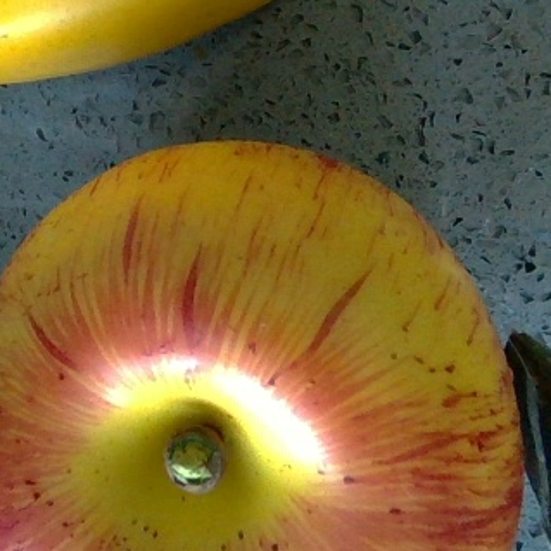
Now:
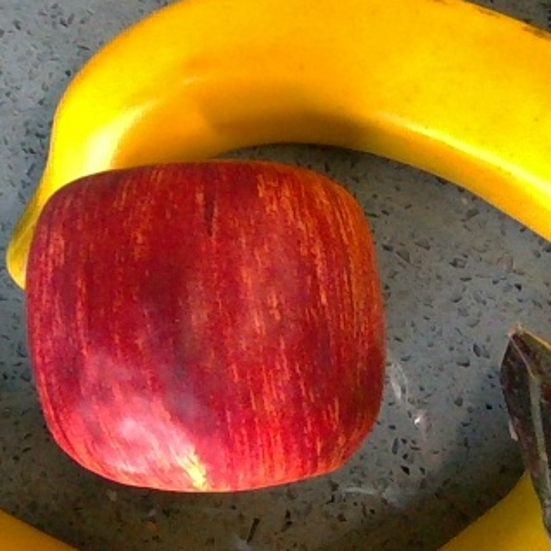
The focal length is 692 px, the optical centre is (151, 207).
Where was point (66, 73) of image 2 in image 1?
out of view
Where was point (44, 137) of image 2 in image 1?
out of view
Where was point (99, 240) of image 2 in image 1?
moved
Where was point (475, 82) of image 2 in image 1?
out of view
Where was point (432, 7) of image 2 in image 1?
out of view
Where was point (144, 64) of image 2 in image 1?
out of view
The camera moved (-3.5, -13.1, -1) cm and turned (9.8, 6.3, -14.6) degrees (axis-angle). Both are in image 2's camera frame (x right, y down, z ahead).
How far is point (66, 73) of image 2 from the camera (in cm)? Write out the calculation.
Same point in image 1: out of view, so can't triangulate
Estimated depth ~ 19.9 cm
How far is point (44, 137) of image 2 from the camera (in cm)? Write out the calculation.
Same point in image 1: out of view, so can't triangulate
Estimated depth ~ 19.6 cm
